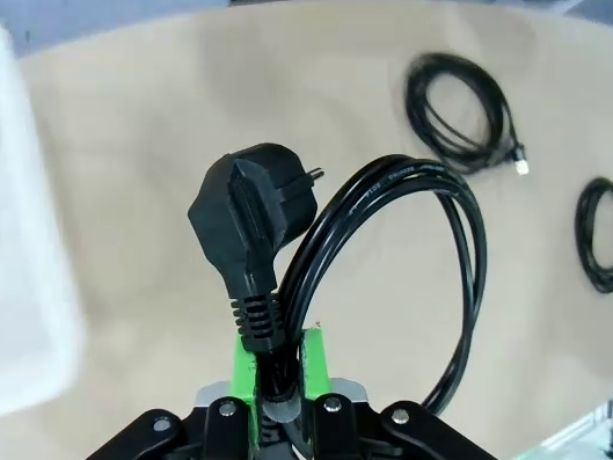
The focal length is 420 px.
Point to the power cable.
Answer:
(250, 217)

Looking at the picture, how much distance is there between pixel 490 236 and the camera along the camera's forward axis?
45.8cm

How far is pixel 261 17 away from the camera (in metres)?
0.417

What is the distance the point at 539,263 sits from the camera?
47.2 centimetres

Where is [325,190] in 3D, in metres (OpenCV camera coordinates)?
(0.019, -0.039, 0.419)

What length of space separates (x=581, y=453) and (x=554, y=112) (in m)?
0.621

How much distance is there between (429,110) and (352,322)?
248mm

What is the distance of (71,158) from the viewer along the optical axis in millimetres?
368

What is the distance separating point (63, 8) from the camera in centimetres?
120.9

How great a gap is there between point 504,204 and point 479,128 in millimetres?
95

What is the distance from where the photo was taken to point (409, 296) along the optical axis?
1.414 feet

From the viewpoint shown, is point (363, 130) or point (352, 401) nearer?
point (352, 401)

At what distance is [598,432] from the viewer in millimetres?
641

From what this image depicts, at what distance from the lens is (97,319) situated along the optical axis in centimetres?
36.3

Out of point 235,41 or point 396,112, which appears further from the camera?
point 396,112

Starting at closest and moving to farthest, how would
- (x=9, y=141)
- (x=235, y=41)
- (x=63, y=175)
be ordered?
(x=9, y=141) → (x=63, y=175) → (x=235, y=41)

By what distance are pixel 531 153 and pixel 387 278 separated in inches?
10.13

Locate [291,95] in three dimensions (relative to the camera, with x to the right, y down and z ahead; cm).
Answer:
(-1.4, -13.8, 41.8)
